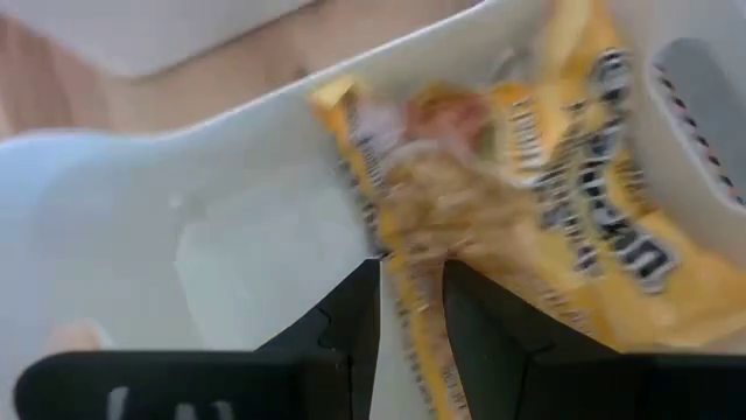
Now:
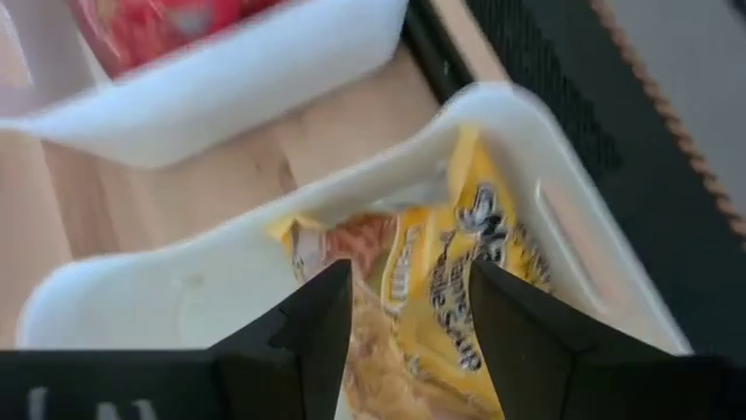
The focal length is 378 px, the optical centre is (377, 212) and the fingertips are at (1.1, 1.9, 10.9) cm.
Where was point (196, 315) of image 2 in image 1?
[201, 244]
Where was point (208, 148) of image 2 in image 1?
[199, 53]
